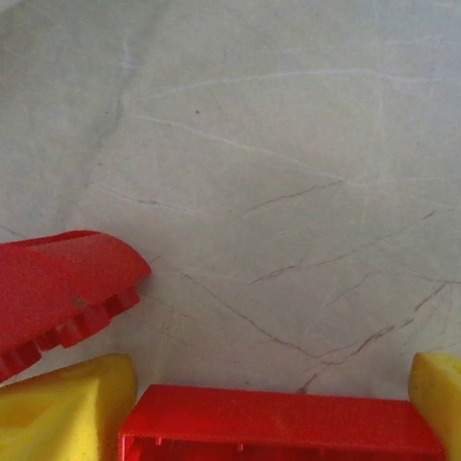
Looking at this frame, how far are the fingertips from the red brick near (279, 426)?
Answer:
My estimate: 18mm.
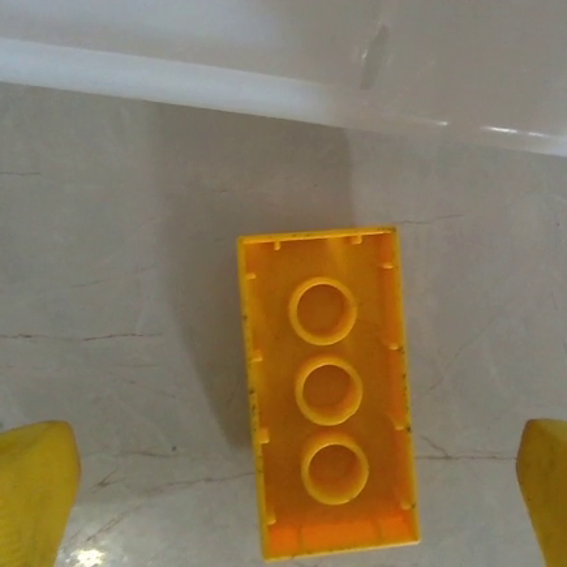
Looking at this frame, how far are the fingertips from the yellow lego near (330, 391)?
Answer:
My estimate: 15mm.
